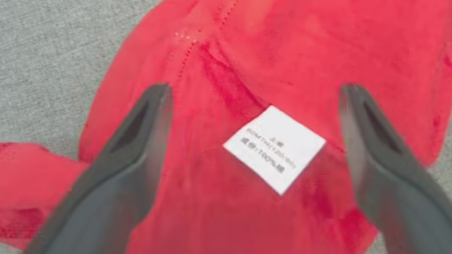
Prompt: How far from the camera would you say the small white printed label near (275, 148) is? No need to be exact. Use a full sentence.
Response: From where the picture was taken, the small white printed label near (275, 148) is about 15 centimetres away.

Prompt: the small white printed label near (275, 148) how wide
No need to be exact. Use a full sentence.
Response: The width across the small white printed label near (275, 148) works out to 3 centimetres.

